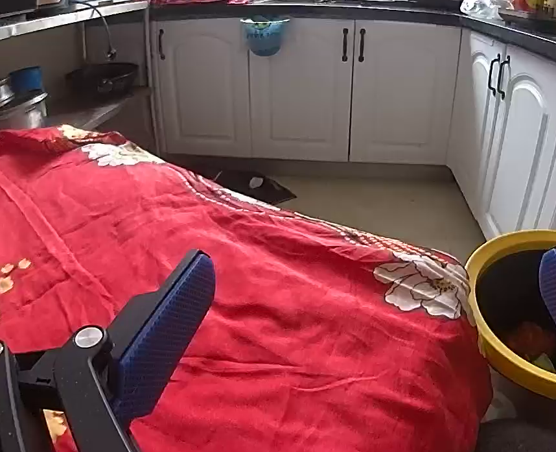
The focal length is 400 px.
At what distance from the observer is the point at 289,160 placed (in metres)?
1.683

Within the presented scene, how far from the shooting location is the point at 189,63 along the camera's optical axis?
1.510 m

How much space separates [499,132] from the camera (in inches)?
38.39

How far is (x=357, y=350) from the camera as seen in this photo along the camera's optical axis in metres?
0.271

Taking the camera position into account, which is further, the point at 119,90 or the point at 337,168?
the point at 337,168

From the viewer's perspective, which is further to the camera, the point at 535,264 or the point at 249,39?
the point at 249,39

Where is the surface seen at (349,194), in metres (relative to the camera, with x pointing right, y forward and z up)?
(0.289, 1.598, 0.128)

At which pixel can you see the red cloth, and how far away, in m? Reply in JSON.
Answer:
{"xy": [146, 240], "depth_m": 0.384}

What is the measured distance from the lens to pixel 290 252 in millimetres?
378

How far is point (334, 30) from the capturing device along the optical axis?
1342mm

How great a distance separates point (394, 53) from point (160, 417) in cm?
144.7

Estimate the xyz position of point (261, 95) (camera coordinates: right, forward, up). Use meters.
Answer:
(-0.076, 1.534, 0.513)

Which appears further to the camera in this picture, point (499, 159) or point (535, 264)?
point (499, 159)

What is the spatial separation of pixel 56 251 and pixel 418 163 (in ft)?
4.911

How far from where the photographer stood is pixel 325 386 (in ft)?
0.804

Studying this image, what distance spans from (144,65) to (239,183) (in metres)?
0.639

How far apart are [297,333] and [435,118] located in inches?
55.49

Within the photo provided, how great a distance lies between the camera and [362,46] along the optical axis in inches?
53.39
